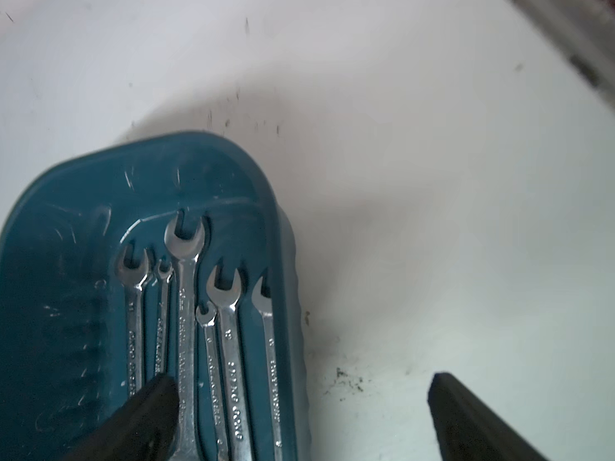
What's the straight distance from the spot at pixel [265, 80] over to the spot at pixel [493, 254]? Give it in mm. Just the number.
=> 188
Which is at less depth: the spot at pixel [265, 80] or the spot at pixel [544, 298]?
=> spot at pixel [544, 298]
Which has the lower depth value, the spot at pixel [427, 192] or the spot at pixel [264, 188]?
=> spot at pixel [264, 188]
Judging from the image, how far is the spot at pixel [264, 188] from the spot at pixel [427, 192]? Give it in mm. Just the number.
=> 100
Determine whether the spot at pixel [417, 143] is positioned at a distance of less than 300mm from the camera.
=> Yes
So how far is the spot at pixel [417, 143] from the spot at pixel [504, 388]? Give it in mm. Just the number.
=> 134
